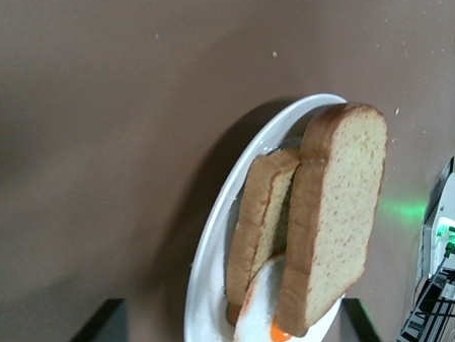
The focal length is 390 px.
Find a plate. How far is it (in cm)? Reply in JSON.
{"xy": [207, 329], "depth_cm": 21.7}
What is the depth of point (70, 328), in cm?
17.2
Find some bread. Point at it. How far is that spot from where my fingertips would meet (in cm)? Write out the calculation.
Where the fingertips would meet: at (233, 309), depth ≈ 16.4 cm
Bread: at (337, 181), depth ≈ 22.8 cm
Ahead = object depth − fingertip depth = 22.8 − 16.4 = 6.4 cm
Right of the fingertips ≈ 5.6 cm
Down from the fingertips ≈ -5.0 cm
Straight-line distance = √(ahead² + right² + down²) = √(6.4² + 5.6² + (-5.0)²) = 9.9 cm
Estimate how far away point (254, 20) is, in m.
0.231
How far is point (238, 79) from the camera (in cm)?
23.0
